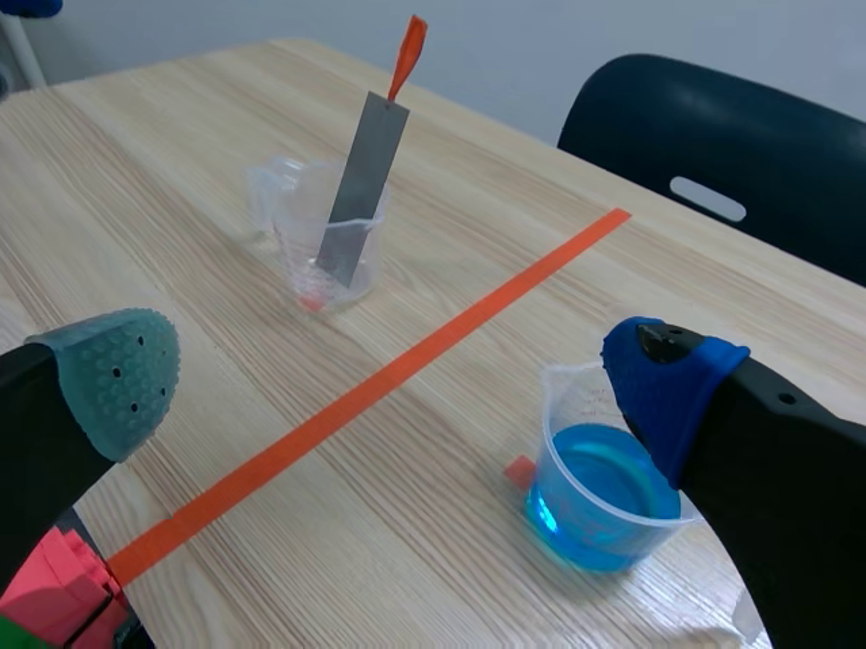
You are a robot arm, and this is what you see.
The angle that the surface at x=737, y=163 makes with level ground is 79°.
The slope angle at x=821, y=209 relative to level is 78°.
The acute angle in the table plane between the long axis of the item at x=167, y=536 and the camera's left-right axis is 46°.
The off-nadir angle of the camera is 45°.
